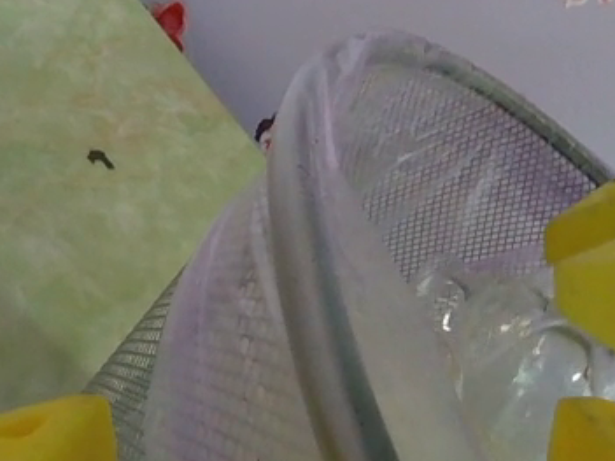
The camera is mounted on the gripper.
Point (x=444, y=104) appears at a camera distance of 25.4 centimeters.
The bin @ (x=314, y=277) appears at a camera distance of 10.5 centimeters.
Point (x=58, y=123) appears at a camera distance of 50.9 centimeters.
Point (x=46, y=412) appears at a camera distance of 9.4 centimeters.
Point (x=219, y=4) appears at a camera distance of 72.8 centimeters.
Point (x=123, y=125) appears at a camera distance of 55.6 centimeters.
